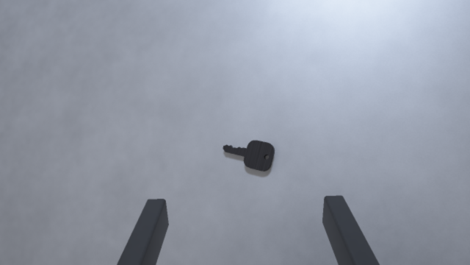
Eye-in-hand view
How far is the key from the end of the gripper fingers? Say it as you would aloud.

Nine centimetres.

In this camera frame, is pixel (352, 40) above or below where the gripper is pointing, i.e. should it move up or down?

Up.

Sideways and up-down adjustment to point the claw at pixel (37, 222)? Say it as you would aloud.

Twenty-two centimetres left, eleven centimetres down.

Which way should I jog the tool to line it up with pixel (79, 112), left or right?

Left.

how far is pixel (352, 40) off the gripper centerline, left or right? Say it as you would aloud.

Nine centimetres right.

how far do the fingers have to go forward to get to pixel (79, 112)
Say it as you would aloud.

Twenty centimetres.

